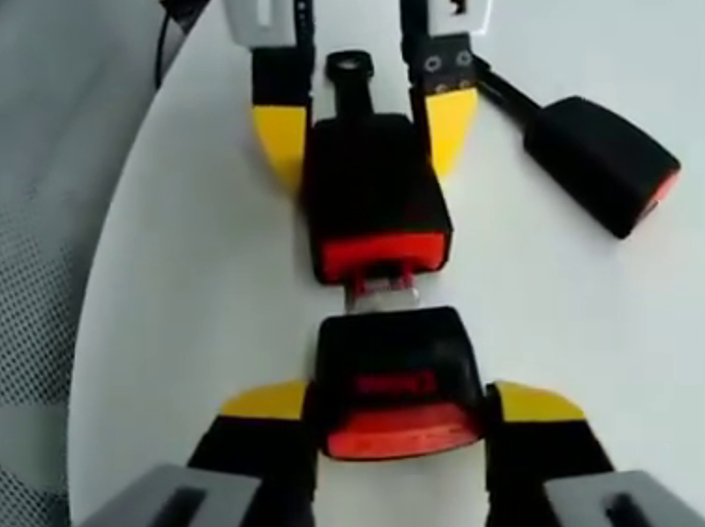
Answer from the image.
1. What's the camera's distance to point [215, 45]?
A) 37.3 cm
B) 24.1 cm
B
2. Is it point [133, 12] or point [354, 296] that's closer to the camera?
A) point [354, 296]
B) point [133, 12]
A
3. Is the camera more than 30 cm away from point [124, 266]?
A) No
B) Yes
A
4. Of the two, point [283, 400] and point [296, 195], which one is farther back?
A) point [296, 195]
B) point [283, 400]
A
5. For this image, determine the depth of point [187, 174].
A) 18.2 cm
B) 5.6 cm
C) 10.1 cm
A
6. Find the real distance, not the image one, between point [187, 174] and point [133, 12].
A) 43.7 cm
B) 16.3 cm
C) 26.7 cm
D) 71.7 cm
B
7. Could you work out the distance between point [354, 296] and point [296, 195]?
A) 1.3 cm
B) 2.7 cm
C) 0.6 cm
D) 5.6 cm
D
